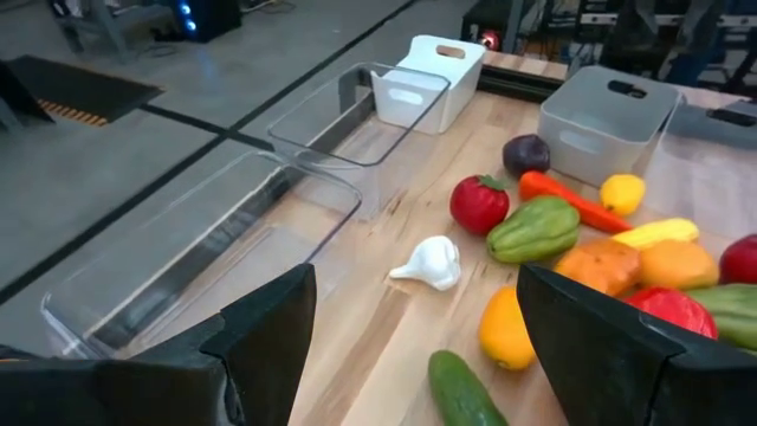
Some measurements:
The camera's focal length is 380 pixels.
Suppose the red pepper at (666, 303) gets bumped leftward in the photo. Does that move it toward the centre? Yes.
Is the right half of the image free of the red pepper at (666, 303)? No.
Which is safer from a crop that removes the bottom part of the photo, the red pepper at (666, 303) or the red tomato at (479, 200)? The red tomato.
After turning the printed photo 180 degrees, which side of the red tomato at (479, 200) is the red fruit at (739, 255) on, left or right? Left.
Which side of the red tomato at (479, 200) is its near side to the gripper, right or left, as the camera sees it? Left.
